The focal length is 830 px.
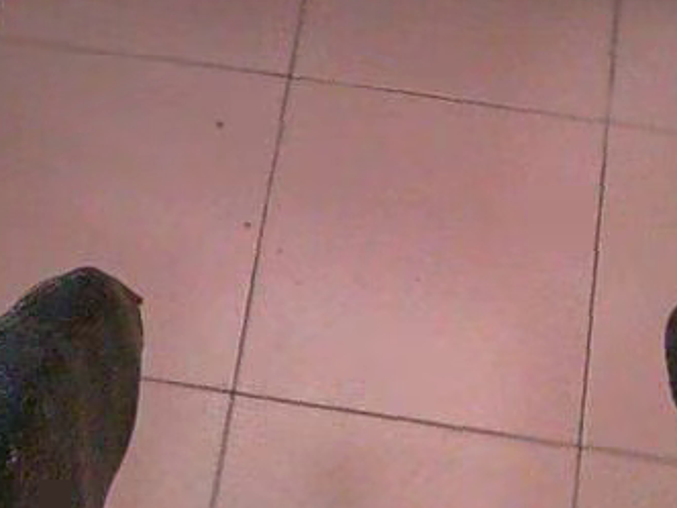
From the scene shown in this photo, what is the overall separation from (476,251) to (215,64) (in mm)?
303

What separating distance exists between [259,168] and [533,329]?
28.7cm

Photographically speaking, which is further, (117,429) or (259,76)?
(259,76)

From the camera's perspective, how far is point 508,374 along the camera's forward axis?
0.706 meters

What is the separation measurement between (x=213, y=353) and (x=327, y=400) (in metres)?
0.108

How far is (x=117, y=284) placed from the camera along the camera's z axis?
0.095 m

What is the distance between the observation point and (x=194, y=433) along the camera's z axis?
2.265ft

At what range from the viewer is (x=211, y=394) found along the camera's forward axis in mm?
700

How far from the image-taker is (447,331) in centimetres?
71.5

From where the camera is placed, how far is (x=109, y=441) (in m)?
0.089

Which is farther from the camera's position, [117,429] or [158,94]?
[158,94]

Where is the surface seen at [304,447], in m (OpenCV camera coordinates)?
(-0.030, 0.166, 0.691)

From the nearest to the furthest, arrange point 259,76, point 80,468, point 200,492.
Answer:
point 80,468 < point 200,492 < point 259,76

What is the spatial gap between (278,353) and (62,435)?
2.106 ft

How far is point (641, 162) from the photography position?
75.5cm

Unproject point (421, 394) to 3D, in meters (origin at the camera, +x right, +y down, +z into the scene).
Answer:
(0.071, 0.122, 0.702)

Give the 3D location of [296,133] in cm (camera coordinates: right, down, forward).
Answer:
(-4.0, -11.3, 75.9)

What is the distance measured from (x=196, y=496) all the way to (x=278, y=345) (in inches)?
5.71

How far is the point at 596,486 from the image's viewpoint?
68.2 centimetres

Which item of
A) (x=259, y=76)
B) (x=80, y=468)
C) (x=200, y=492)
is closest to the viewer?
(x=80, y=468)

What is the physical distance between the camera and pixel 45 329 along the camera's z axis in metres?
0.078

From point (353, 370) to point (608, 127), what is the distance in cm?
33.1
